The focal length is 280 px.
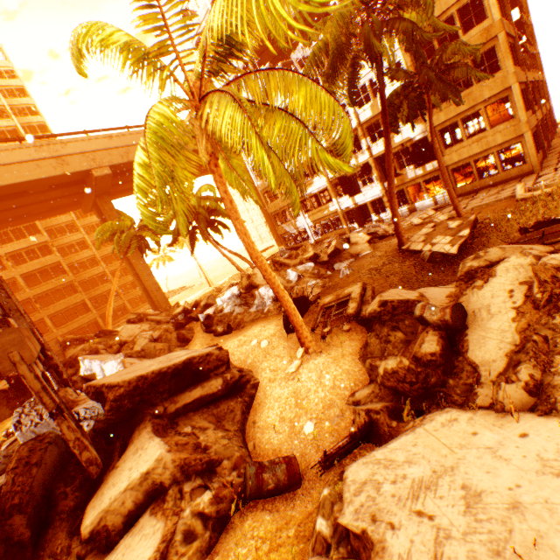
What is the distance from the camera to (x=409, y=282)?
436 inches

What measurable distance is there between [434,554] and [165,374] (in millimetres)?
6240

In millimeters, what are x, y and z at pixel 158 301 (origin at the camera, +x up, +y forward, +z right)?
(-2503, 32688, -14148)

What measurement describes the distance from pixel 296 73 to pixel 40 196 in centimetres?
3280

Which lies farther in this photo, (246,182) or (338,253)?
(338,253)

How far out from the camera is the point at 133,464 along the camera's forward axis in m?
5.20

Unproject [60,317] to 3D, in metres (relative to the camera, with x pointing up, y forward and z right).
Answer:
(-6.53, 49.16, -38.48)

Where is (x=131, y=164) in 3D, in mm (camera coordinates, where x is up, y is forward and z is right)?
(12360, 30078, -15932)

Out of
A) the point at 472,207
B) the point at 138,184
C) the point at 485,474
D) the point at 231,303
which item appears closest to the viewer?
the point at 485,474

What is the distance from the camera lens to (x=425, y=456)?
3479 mm

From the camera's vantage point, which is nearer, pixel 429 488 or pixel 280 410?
pixel 429 488

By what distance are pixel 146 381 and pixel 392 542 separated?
5899 millimetres

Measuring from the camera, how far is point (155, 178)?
156 inches

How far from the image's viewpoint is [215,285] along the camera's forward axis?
4016 centimetres

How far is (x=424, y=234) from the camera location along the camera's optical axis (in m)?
14.3

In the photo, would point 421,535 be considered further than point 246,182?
No

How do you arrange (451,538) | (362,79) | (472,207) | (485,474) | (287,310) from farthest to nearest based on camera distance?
(362,79)
(472,207)
(287,310)
(485,474)
(451,538)

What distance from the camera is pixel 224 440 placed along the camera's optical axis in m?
5.80

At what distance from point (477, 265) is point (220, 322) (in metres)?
11.4

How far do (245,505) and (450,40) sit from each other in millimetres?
35325

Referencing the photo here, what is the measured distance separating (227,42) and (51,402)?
6745 millimetres

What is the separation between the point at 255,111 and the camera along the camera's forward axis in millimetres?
5160

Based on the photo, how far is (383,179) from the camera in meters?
25.3
